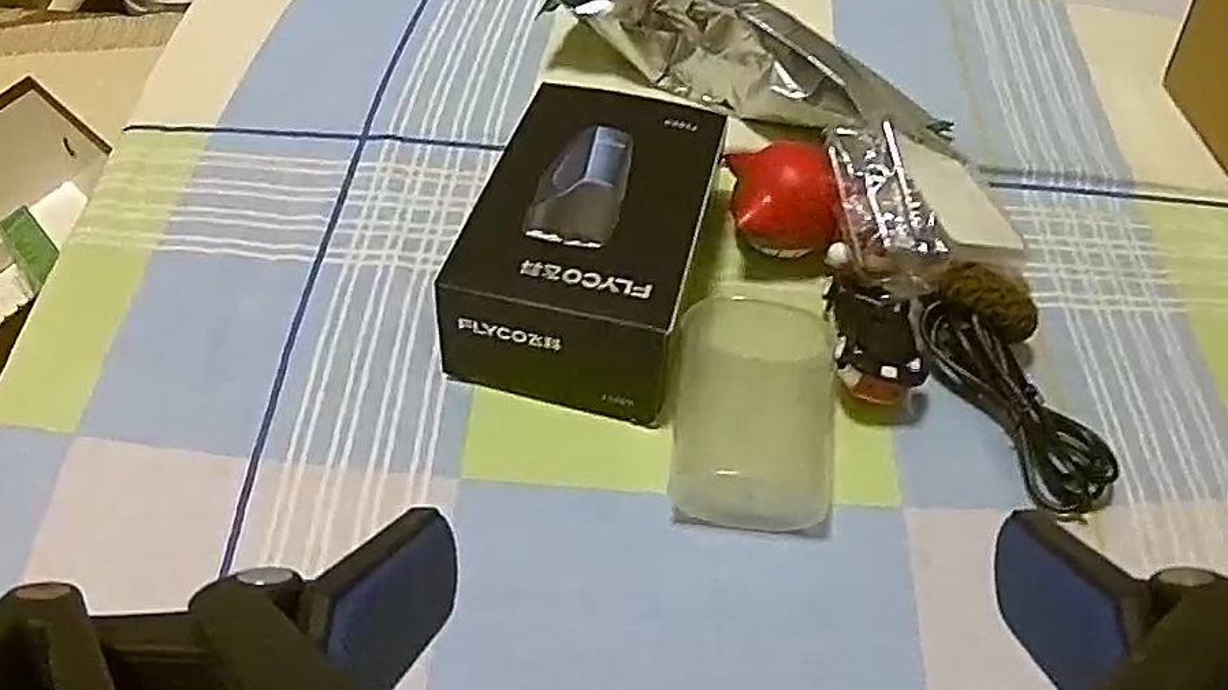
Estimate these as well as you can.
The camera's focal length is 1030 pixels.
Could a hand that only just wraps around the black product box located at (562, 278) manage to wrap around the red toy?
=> Yes.
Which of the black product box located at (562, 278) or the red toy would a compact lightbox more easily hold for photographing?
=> The red toy.
